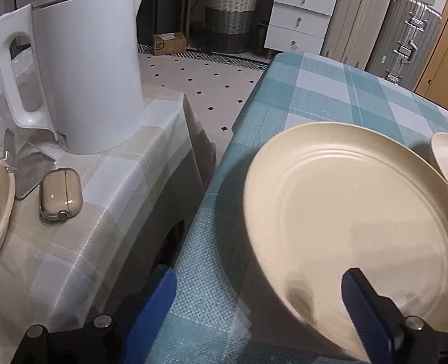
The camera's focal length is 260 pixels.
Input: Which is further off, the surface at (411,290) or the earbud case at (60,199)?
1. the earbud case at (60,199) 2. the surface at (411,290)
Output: 1
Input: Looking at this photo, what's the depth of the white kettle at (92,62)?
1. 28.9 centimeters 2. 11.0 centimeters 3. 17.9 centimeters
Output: 1
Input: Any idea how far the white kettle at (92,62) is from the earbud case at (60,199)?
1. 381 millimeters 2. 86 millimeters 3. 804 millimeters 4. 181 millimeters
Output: 4
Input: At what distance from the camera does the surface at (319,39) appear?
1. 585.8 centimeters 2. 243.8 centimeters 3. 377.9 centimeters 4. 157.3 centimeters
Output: 4
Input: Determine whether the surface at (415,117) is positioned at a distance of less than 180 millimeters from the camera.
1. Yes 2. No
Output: 2
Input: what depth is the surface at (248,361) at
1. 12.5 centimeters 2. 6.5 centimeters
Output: 1
